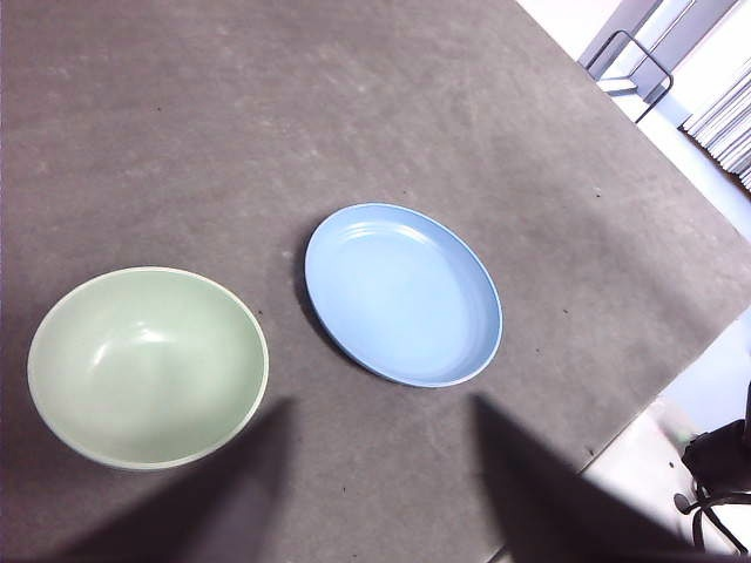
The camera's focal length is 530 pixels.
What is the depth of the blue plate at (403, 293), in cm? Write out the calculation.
Real size: about 19.8 cm
Edge pixels: (326, 219), (479, 371)
Apparent size = sqrt((479 - 326)^2 + (371 - 219)^2) = 216 px
Depth = focal length * real size / apparent size = 530 * 19.8 / 216 = 48.6 cm
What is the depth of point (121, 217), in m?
0.440
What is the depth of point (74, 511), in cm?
31.8
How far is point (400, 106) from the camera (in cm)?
70.4
